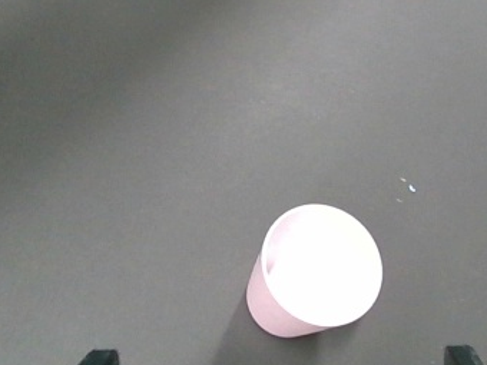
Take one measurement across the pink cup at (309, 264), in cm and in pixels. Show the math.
Actual span ≈ 7.4 cm
Edges: (295, 209), (326, 328)
Apparent span = √((326 - 295)² + (328 - 209)²) = 123 px
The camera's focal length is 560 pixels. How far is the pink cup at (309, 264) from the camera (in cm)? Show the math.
Depth = focal length × actual span / apparent span = 560 × 7.4 / 123 = 33.7 cm
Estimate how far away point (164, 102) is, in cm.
43.7
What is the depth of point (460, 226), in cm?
48.6
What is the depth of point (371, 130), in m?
0.500
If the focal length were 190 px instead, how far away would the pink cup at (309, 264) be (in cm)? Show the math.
Depth = focal length × actual span / apparent span = 190 × 7.4 / 123 = 11.4 cm
